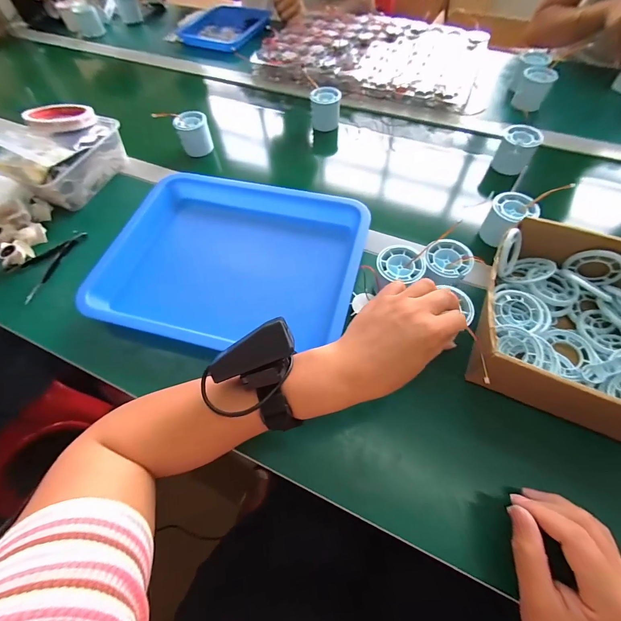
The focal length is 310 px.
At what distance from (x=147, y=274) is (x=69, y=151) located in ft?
0.707

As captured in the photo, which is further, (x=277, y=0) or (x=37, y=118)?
(x=277, y=0)

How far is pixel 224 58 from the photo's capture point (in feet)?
2.665

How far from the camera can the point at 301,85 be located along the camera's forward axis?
665 mm

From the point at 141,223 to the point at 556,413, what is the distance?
0.564 meters

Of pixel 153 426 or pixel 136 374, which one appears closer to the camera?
pixel 153 426

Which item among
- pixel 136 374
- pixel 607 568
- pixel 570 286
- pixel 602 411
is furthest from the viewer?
pixel 136 374

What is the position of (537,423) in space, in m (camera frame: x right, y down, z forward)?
(0.283, 0.141, 0.392)

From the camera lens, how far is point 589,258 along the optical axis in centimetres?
36.2

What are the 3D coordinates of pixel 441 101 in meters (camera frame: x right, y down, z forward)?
(0.244, -0.391, 0.589)

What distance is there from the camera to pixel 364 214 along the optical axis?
0.431 m

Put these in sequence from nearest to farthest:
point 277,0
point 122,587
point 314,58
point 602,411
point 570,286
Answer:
point 122,587, point 602,411, point 570,286, point 314,58, point 277,0

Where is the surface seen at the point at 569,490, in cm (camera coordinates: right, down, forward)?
(31.8, 22.1, 38.7)

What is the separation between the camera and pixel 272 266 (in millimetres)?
499

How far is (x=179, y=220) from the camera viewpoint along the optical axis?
1.622 ft

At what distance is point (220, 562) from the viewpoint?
467 mm

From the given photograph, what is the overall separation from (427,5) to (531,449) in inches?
96.02

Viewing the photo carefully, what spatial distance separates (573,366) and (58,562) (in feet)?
1.502

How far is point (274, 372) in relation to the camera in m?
0.255

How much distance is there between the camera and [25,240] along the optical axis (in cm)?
45.8

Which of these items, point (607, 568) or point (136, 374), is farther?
point (136, 374)

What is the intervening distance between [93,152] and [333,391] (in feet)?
1.711

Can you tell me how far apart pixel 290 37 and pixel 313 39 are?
0.192 ft
